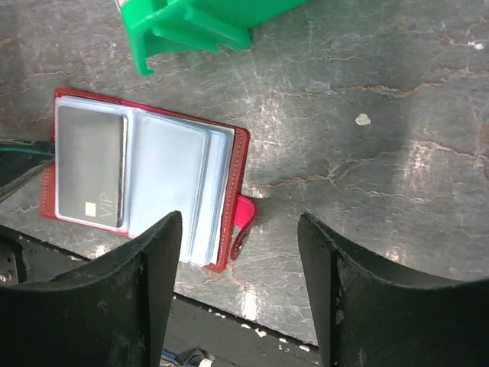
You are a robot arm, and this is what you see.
**Question:** To push the wallet near [133, 164] away from the gripper, which side of it should your hand go on, right or left, as seen from the camera?
**Answer:** right

**Question:** Splitting the image down the middle, would the left piece hold more or less of the black credit card near [90, 137] than the right piece?
**Answer:** more

**Question:** If I nudge the wallet near [133, 164] horizontally to decrease its separation from the gripper, does it move left or right?
**Answer:** right

